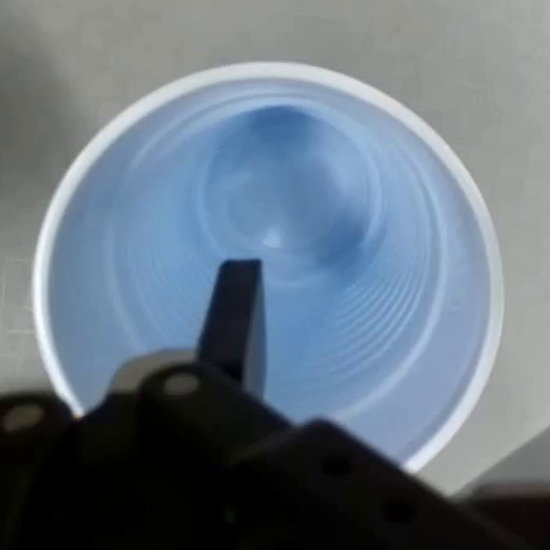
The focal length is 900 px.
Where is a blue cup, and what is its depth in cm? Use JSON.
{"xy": [265, 163], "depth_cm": 29.0}
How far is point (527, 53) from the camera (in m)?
0.287
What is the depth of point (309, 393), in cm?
22.9
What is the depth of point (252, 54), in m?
0.284
